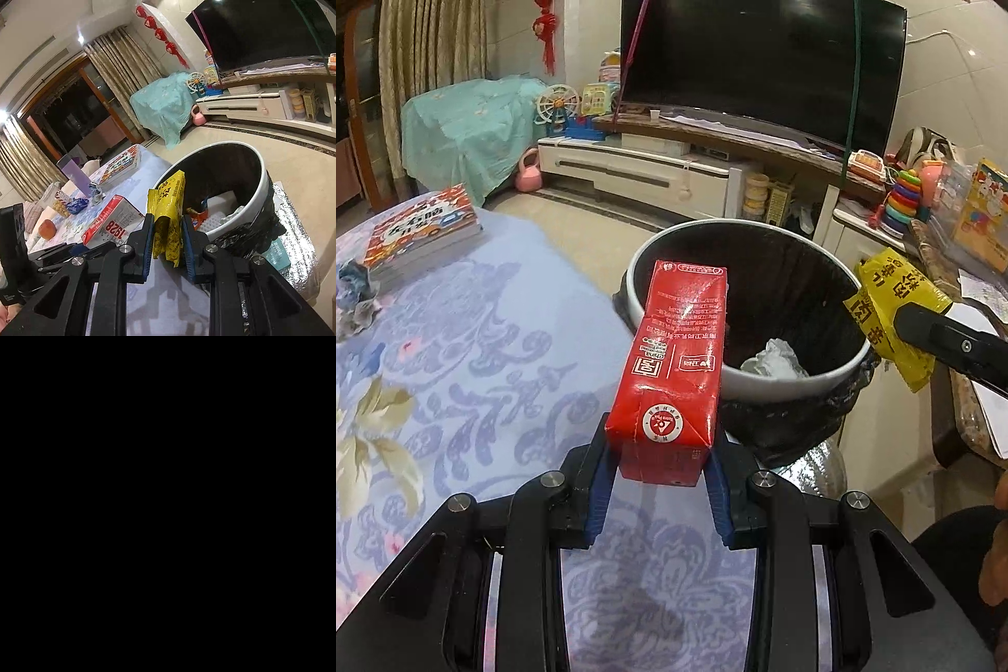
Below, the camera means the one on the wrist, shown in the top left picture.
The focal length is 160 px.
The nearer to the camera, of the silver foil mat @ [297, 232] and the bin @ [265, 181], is the bin.
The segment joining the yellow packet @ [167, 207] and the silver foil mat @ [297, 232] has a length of 41.0 cm.
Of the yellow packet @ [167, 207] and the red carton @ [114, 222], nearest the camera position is the yellow packet.
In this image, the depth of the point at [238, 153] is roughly 25.2 cm.
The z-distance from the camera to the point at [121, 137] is 366.6 cm.
